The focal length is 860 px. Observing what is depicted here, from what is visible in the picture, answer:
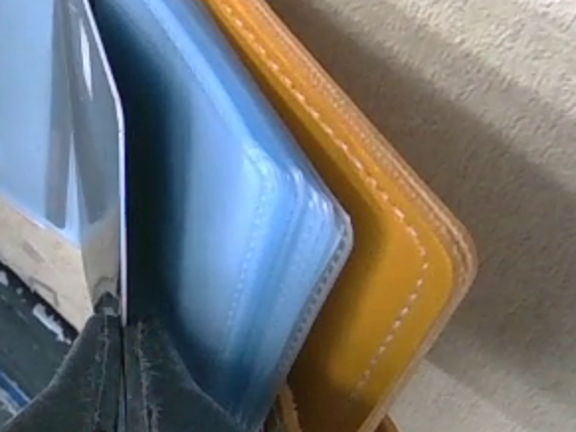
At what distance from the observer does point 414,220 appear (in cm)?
9.9

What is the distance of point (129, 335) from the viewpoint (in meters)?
0.128

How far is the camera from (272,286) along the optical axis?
0.350ft

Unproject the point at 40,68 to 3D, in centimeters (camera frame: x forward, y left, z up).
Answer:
(16.0, 4.7, 2.8)

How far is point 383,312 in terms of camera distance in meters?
0.106

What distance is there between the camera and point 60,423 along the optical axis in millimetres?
91

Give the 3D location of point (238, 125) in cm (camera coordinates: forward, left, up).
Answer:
(10.3, 0.6, 1.1)

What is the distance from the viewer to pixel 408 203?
9.9cm

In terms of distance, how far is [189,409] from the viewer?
98 millimetres

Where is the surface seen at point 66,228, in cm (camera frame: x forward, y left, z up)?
(18.2, 4.8, -0.3)

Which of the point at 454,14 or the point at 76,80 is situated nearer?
the point at 454,14

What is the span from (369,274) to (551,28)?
0.113 ft

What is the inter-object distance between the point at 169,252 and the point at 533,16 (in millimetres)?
57

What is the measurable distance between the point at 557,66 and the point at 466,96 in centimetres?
1.3

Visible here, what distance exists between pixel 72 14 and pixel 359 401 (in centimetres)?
7.5

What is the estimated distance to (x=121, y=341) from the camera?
0.412 ft

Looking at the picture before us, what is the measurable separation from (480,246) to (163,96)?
0.049 metres

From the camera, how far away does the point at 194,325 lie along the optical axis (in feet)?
0.405

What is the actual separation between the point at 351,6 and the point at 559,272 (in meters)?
0.045
